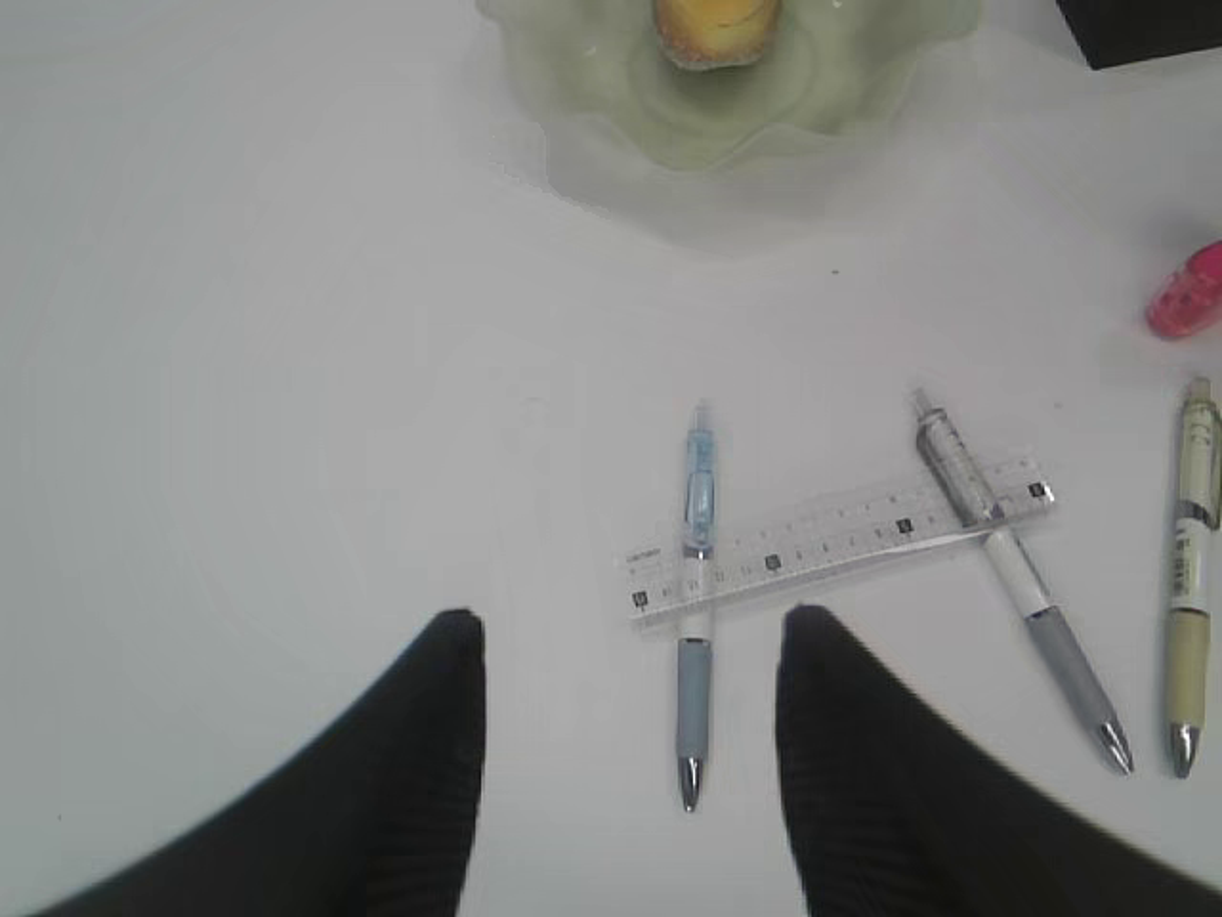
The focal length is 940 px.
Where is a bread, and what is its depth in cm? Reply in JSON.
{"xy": [707, 33], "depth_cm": 40.6}
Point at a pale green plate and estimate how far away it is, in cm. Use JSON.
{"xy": [833, 75], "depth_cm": 45.5}
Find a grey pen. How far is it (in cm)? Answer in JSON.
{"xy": [940, 444], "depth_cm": 35.8}
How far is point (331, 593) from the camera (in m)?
0.37
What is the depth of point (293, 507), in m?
0.38
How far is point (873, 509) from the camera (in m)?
0.35
